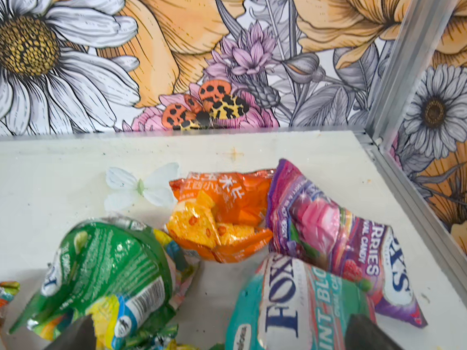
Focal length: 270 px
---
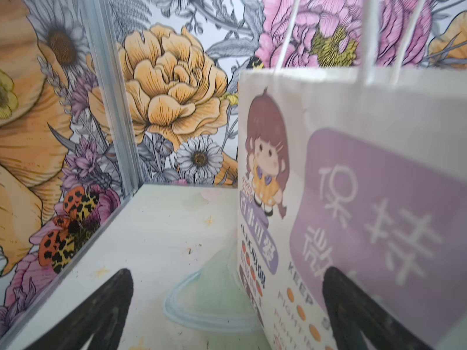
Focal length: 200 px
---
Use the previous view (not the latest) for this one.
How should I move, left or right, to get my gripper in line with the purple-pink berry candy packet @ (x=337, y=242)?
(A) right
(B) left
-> A
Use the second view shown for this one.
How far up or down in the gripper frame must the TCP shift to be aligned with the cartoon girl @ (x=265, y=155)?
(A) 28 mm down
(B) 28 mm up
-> B
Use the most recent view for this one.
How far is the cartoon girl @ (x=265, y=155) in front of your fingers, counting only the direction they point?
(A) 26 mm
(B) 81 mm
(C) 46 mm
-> B
